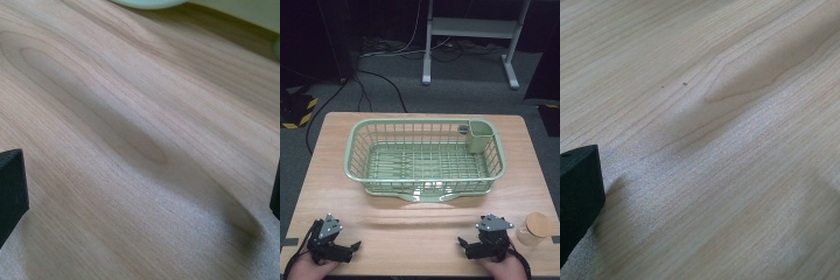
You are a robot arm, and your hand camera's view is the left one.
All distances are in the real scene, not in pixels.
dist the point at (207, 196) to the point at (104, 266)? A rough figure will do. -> 5 cm
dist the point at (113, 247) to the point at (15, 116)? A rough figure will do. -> 8 cm
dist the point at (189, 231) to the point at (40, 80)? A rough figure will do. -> 10 cm
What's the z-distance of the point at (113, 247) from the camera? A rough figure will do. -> 9 cm
